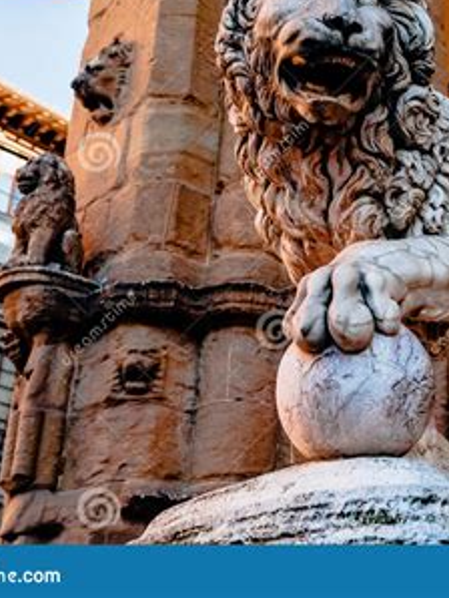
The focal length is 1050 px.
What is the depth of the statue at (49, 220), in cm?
327.9
